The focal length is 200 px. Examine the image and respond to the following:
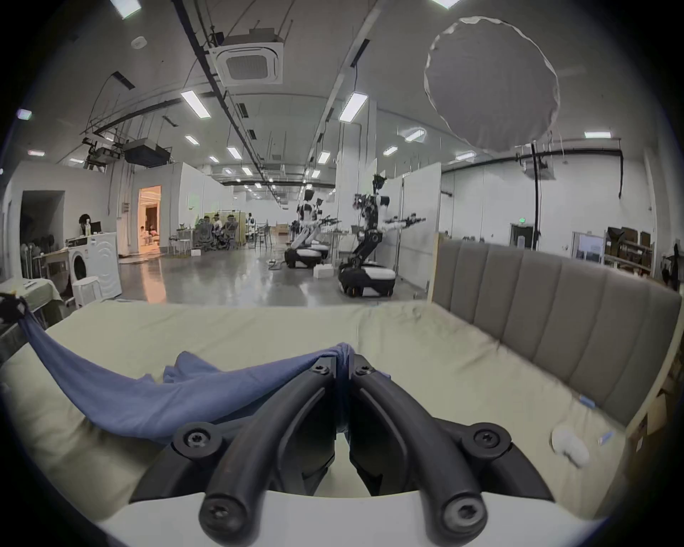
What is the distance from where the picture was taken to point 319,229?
3.80m

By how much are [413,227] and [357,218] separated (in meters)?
3.23

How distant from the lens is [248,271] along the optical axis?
140.23 inches

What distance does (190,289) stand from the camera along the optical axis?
2389mm

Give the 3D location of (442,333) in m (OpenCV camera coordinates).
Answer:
(0.365, 0.217, 0.659)

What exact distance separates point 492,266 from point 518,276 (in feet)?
0.40

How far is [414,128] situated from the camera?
20.387ft

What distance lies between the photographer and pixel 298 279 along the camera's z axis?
10.358 ft

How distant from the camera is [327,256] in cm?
447.6

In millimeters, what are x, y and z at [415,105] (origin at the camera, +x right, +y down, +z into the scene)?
(2382, -5428, 4784)

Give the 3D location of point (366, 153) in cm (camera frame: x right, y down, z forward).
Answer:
(76.2, -372.8, 555.5)

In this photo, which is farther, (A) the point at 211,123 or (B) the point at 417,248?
(A) the point at 211,123

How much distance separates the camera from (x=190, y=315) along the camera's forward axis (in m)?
0.66

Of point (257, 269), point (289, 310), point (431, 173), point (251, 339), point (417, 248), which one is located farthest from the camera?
point (257, 269)

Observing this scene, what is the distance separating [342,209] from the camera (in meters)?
5.87

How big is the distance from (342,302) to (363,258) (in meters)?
0.62

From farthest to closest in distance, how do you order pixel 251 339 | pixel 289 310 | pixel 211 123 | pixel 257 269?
pixel 211 123
pixel 257 269
pixel 289 310
pixel 251 339

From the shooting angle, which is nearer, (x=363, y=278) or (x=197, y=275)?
(x=363, y=278)

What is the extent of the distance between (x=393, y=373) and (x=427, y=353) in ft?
0.50

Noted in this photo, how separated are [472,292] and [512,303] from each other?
0.20 meters

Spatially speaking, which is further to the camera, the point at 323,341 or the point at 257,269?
the point at 257,269

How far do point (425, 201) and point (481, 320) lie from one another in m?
2.25

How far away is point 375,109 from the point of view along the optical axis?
5183mm
